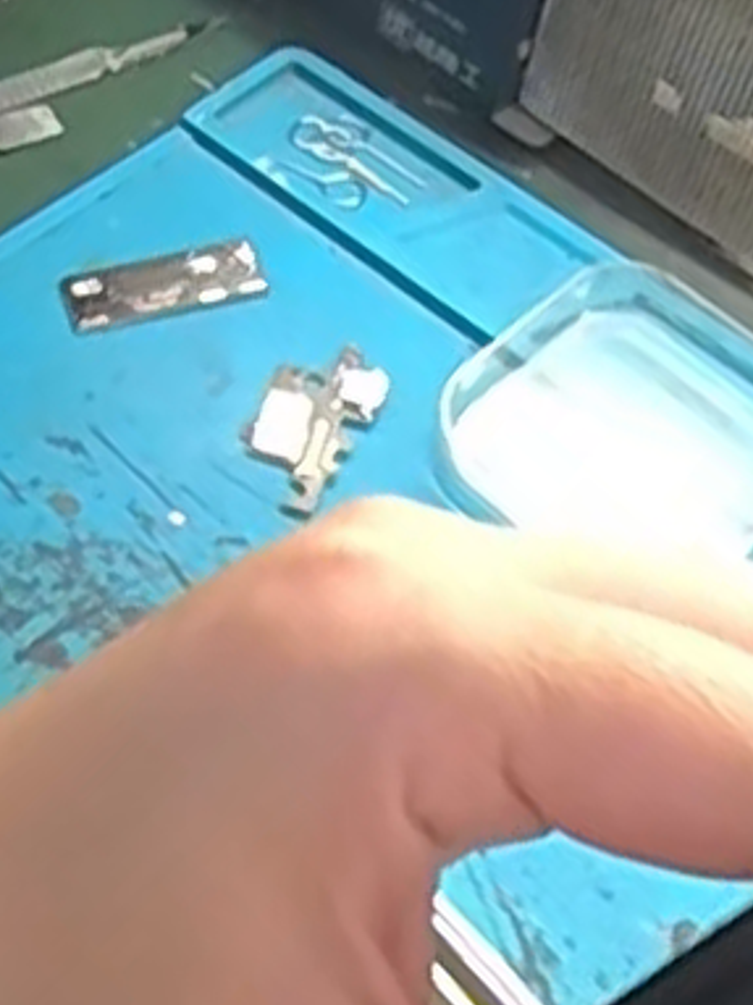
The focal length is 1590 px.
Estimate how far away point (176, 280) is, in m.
0.343
